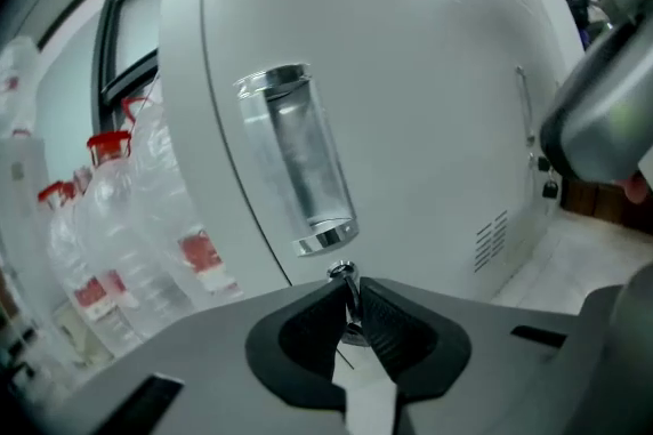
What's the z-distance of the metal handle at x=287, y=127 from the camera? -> 9.9 cm.
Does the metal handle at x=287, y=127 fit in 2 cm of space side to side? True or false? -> False.
